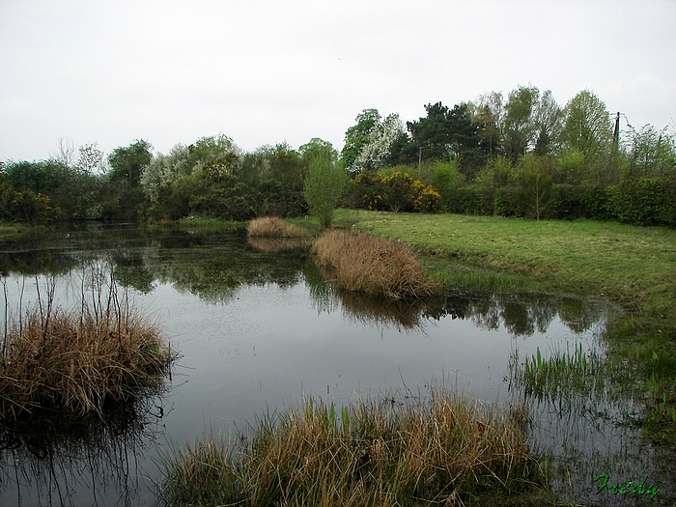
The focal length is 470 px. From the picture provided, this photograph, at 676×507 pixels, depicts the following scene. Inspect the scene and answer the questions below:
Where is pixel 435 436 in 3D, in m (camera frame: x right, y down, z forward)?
(0.89, 1.68, 4.29)

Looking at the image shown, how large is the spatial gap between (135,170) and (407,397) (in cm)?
5416

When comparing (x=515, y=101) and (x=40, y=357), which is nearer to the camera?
(x=40, y=357)

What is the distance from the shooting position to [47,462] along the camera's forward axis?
4848mm

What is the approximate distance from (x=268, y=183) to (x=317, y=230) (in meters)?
12.7

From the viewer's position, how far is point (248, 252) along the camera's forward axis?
68.3 ft

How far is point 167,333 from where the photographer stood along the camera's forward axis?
29.4ft

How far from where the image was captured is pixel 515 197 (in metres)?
26.3

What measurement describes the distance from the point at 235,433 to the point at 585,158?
34942 millimetres

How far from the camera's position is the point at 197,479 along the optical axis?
162 inches

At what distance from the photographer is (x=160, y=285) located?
1365 cm

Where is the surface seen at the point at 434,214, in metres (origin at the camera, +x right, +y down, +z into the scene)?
(6.31, -2.54, 30.73)

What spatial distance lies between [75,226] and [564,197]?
112 feet

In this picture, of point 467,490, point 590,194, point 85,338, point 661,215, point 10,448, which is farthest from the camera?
point 590,194

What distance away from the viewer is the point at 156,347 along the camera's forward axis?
7.38m

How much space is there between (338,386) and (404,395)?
3.17ft

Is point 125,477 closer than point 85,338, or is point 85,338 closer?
point 125,477

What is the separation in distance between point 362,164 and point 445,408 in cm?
4950

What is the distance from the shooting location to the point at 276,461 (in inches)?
159

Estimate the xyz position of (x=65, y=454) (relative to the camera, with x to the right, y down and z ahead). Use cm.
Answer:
(-290, 214, 498)

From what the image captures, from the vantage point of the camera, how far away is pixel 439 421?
4.54m

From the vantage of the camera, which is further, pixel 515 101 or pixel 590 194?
pixel 515 101

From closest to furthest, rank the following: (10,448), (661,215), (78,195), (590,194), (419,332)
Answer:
(10,448)
(419,332)
(661,215)
(590,194)
(78,195)
